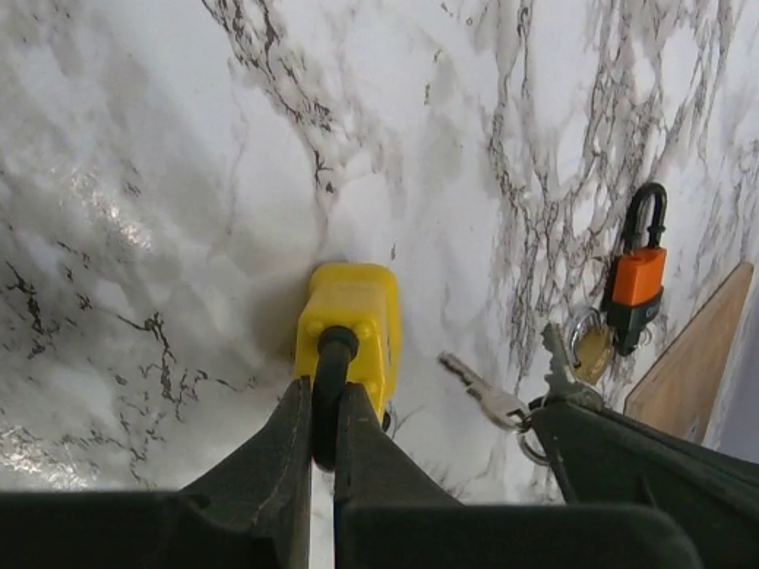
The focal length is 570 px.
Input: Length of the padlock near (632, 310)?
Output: 112 millimeters
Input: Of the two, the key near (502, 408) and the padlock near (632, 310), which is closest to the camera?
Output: the key
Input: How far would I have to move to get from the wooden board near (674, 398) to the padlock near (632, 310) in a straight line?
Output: 239 millimeters
